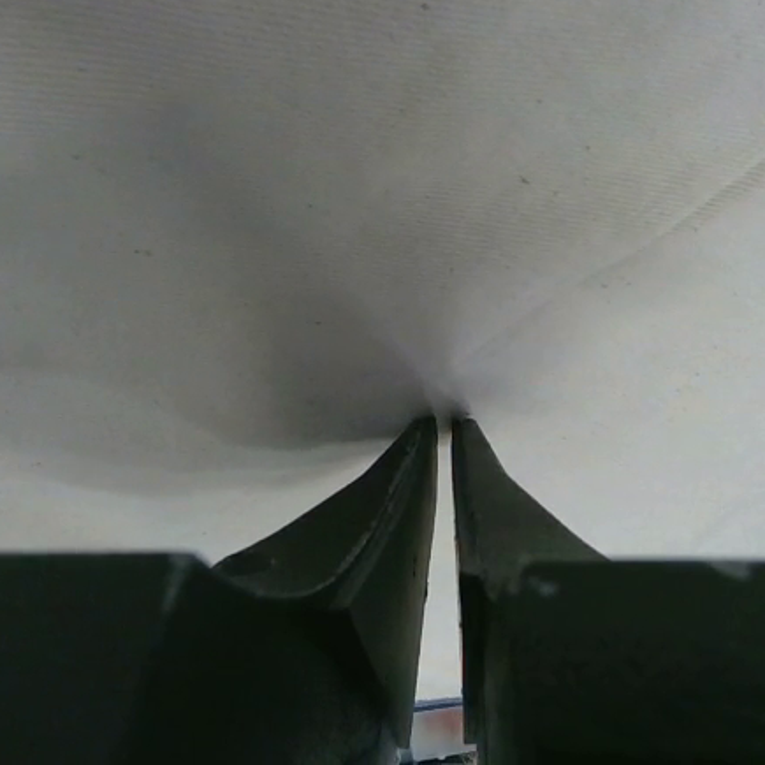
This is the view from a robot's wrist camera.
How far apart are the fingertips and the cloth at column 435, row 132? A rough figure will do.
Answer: 8 centimetres
